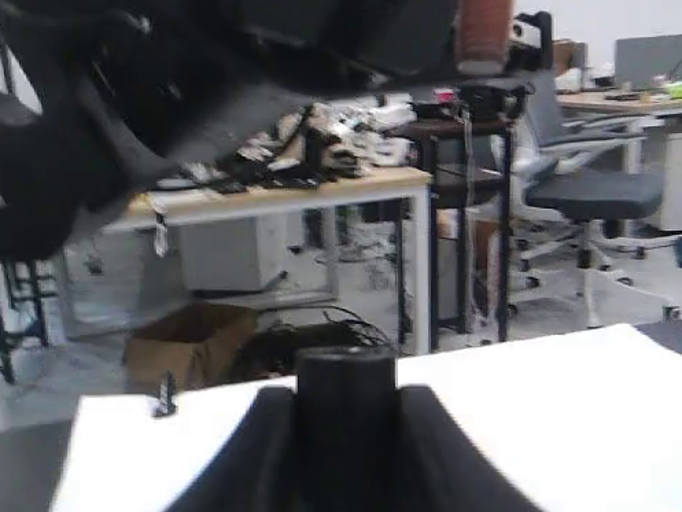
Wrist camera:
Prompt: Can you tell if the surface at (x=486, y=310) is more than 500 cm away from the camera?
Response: nope

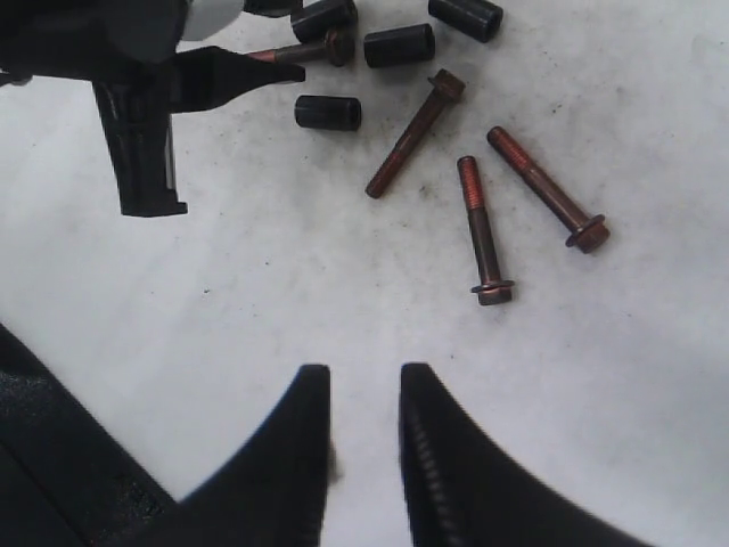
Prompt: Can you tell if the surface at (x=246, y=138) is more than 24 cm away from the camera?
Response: yep

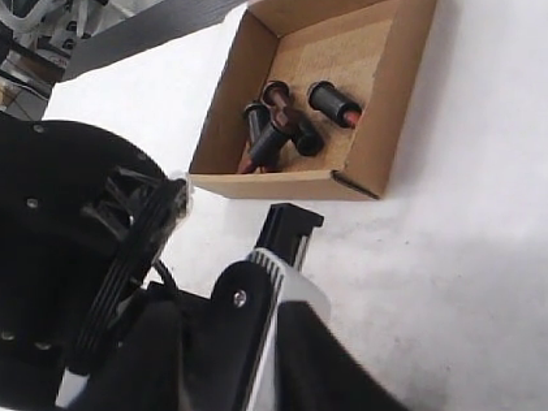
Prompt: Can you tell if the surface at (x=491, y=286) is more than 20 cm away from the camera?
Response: yep

